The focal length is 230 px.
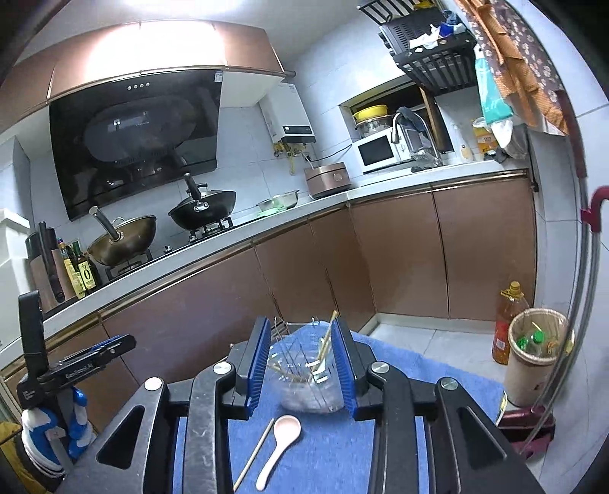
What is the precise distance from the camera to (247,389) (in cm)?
7.2

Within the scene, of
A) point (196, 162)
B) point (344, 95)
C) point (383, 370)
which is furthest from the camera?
point (344, 95)

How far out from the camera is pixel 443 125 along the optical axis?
1.036 meters

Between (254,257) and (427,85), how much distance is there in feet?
4.233

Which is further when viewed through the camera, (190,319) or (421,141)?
(421,141)

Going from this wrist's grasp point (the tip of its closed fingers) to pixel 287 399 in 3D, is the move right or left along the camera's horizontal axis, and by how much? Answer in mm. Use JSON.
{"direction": "left", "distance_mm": 26}

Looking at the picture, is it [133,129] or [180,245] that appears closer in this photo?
[133,129]

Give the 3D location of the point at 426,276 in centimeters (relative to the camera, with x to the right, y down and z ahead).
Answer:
(60.2, 5.7, 101.1)

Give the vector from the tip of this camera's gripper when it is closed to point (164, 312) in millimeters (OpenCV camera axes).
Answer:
(-400, 105, 462)

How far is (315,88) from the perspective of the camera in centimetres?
150.5

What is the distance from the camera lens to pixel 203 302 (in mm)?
676

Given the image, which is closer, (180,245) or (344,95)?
(180,245)

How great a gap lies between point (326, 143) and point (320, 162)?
0.170 m

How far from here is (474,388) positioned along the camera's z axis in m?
0.270

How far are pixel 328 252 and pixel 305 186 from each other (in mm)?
878

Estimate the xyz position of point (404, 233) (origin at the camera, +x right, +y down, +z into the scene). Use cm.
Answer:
(48.3, -14.7, 100.9)

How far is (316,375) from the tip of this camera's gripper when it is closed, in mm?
251

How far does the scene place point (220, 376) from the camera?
7.4cm

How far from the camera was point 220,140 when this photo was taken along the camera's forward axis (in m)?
1.287

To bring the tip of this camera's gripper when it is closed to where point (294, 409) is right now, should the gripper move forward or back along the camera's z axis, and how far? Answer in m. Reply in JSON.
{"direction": "forward", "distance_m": 0.255}

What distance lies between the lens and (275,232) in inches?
34.14

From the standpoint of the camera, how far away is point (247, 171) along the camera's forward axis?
141.7cm

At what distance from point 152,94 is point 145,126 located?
0.160 metres

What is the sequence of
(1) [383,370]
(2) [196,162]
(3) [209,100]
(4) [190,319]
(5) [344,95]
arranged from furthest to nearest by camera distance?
(5) [344,95], (2) [196,162], (3) [209,100], (4) [190,319], (1) [383,370]

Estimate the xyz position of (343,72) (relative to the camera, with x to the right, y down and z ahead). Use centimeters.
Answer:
(32.1, -144.5, 129.3)

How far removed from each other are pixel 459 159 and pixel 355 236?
82.6 centimetres

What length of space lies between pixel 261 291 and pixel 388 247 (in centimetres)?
66.8
